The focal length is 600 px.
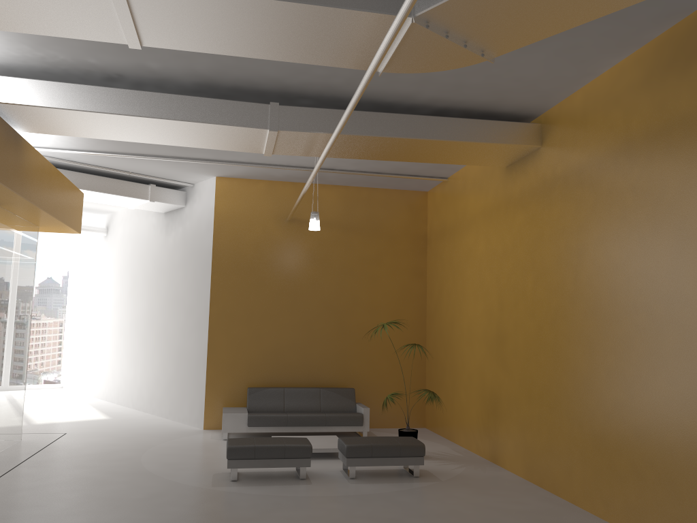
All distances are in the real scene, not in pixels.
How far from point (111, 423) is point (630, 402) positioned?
8896 millimetres

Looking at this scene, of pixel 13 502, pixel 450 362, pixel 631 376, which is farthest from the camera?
pixel 450 362

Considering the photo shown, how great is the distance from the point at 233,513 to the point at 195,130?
4144 millimetres

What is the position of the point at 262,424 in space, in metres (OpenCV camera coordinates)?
(-1.38, 2.61, 9.65)

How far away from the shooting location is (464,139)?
7259 millimetres

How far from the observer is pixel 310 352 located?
433 inches

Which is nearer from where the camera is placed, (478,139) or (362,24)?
(362,24)

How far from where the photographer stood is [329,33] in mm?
4747

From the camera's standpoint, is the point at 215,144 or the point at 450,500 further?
the point at 215,144

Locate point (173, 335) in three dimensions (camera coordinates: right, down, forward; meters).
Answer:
(-3.38, 1.43, 11.69)

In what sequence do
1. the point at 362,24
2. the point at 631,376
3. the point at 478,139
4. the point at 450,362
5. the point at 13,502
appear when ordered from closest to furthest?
the point at 362,24 < the point at 631,376 < the point at 13,502 < the point at 478,139 < the point at 450,362

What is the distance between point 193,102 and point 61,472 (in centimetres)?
468

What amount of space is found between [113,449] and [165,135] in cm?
460

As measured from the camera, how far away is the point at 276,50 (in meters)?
5.08

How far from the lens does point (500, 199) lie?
28.0 ft

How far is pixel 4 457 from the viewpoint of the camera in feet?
26.1

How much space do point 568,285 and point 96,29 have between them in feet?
17.3

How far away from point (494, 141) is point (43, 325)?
45.5 feet

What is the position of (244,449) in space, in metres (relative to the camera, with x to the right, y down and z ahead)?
(-1.22, 2.20, 7.07)

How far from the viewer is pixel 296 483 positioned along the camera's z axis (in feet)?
23.0

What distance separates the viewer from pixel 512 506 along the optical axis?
20.7 ft

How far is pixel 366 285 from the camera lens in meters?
11.3
